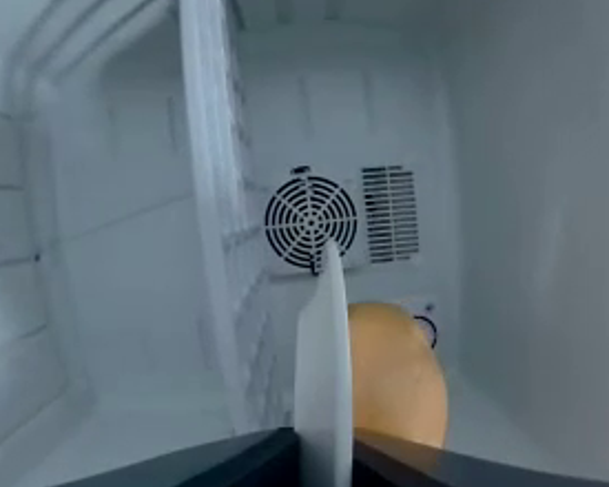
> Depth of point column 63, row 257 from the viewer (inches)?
I'd say 10.5 in.
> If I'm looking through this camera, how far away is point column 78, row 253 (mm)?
Maybe 270 mm.
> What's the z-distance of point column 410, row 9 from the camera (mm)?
That's 236 mm.
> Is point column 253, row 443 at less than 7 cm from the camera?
no
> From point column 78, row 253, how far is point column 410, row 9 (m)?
Around 0.353 m.
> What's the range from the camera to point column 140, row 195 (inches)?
It's roughly 10.7 in from the lens.
